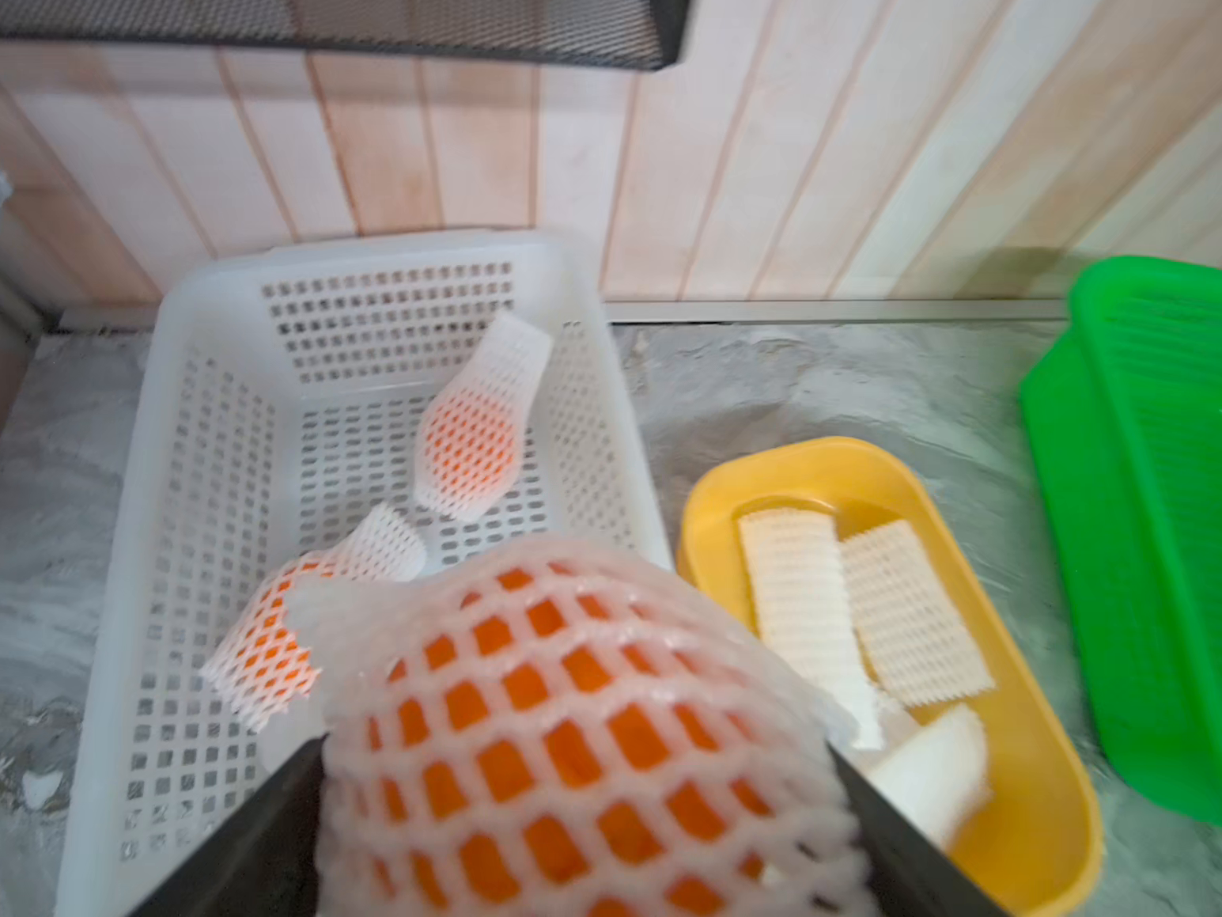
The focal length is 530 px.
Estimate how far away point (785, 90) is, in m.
0.343
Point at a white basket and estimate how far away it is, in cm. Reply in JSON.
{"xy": [307, 345], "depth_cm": 37.1}
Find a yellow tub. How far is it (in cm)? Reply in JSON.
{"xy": [1029, 846], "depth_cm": 27.9}
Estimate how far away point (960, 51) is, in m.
0.330
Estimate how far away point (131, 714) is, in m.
0.237
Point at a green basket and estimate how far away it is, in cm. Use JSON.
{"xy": [1177, 400], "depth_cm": 43.7}
